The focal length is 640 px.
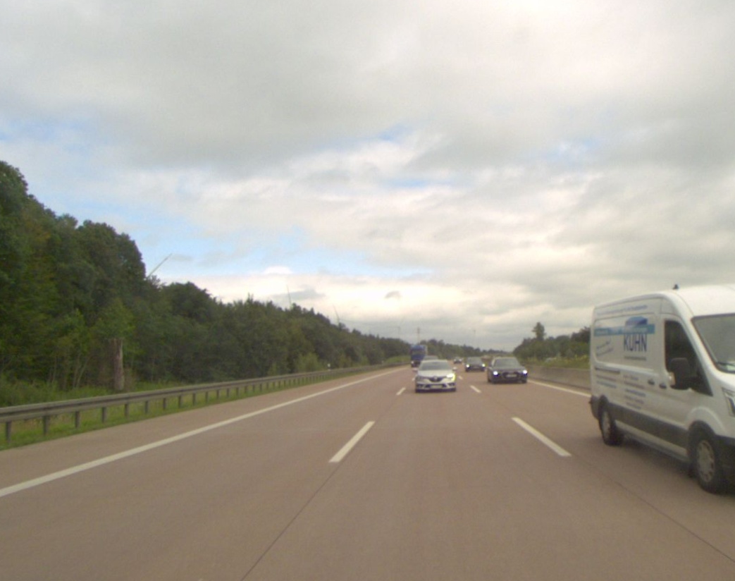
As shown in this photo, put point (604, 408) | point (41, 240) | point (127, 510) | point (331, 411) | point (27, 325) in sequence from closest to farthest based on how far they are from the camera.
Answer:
point (127, 510), point (604, 408), point (331, 411), point (27, 325), point (41, 240)

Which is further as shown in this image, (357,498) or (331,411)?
(331,411)

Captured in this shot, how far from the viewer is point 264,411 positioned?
2094cm

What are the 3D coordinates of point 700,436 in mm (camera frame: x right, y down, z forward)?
(5057, 2184, 9028)

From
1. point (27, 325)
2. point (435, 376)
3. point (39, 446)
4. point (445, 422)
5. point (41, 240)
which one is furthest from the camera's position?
point (41, 240)

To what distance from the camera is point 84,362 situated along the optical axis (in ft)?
251

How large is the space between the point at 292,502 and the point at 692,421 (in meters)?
6.03

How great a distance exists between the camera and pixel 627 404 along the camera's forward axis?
9.58m

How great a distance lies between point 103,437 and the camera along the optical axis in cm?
1538

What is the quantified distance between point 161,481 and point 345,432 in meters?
5.79

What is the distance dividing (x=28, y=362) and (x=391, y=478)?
7340cm

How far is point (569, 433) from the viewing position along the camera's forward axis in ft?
41.3

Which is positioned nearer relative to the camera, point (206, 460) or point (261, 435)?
point (206, 460)

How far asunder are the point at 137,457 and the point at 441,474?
5.95 meters

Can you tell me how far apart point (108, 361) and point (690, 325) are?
79.7m

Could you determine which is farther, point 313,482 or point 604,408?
point 604,408

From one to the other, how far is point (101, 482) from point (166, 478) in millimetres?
901

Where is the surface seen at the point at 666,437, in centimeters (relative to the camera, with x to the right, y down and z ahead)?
(461, 224, 918)

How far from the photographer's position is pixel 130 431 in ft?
54.2

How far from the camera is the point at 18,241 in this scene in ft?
231

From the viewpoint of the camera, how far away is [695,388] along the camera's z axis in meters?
9.23

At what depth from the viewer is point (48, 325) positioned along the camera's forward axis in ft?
227

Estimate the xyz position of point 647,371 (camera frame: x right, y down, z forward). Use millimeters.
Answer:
(4701, 1344, 10137)
